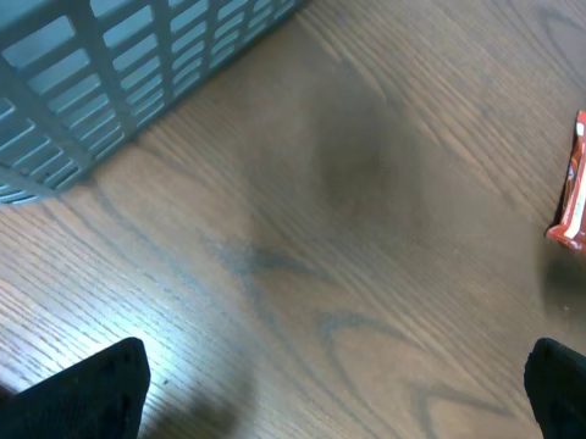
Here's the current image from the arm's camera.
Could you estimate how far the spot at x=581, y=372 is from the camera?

6.9 cm

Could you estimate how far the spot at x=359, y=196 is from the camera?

37.3 cm

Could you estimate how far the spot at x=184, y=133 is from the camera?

35.2 cm

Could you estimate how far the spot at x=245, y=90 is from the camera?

37.0 cm

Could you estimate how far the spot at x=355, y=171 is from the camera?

37.6 cm

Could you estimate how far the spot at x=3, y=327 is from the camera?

30.5 cm

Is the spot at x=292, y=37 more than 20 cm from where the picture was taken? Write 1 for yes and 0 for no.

1

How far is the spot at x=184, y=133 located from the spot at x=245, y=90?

6.9 cm

